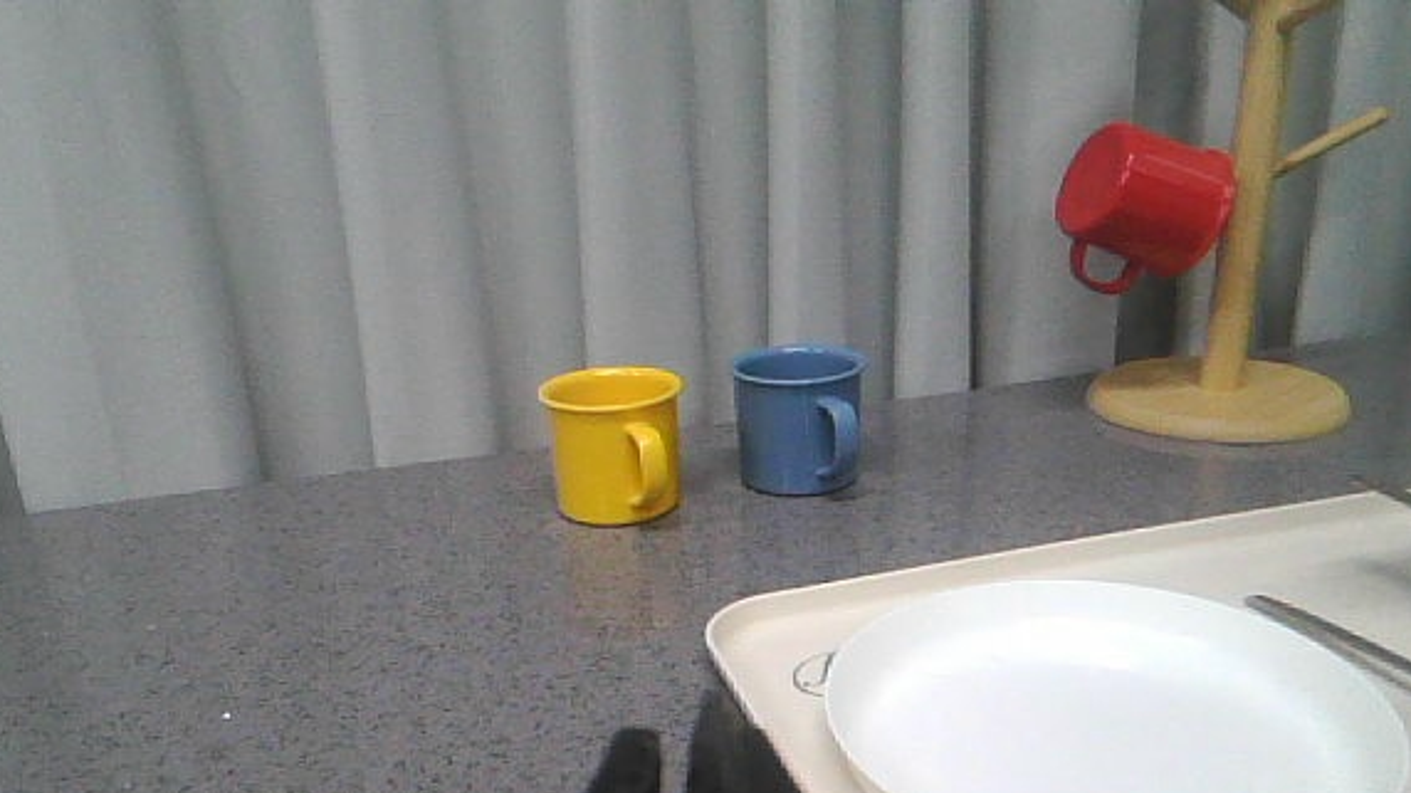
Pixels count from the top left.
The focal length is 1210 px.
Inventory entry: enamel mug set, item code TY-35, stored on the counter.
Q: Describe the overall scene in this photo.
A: A yellow mug and a blue mug stand on a speckled grey countertop in front of a pale grey curtain. To the right, a red mug hangs on a wooden stand, and in the foreground a white plate sits on a cream tray beside a metal utensil. Dark gripper tips show at the bottom edge.
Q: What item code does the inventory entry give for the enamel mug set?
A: TY-35
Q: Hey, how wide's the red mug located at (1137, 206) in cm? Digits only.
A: 9.5
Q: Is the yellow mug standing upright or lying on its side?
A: The yellow mug is standing upright.
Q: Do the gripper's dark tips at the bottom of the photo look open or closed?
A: Slightly open, with a narrow gap
